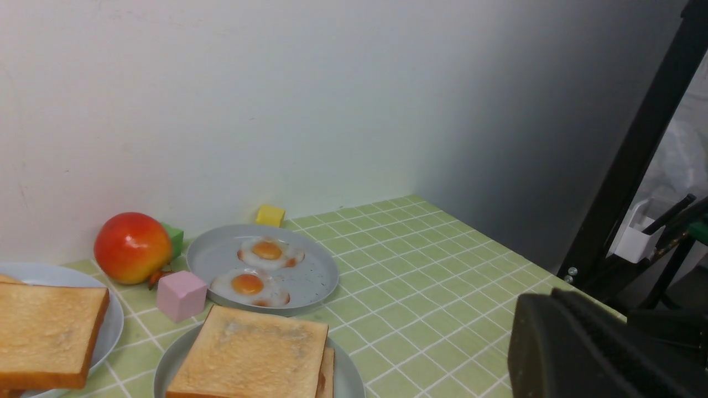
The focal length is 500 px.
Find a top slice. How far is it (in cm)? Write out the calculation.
Location: (254, 357)
Opposite edges: (189, 351), (318, 372)
Size in the image = √((318 − 189)² + (372 − 351)²) = 131 px
Actual size ≈ 11.4 cm
Depth = focal length × actual size / size in the image = 500 × 11.4 / 131 = 43.5 cm
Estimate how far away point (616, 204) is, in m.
0.797
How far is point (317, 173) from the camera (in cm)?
80.8
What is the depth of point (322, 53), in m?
0.705
